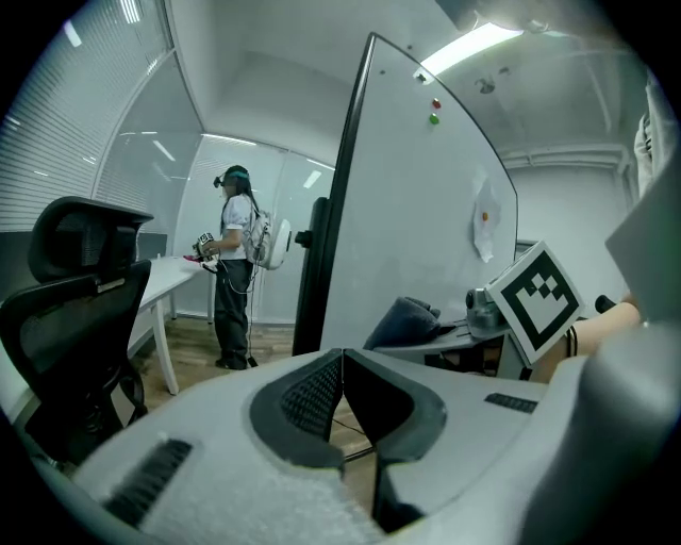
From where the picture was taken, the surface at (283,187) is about 1.9m away.
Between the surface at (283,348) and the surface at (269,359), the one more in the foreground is the surface at (269,359).
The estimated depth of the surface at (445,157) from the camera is 0.3m.
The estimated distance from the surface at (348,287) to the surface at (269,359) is 1.5m.
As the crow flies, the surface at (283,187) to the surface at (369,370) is 2.3m.
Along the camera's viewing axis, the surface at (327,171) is 2.1m out.
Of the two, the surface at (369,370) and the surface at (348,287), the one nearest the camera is the surface at (369,370).
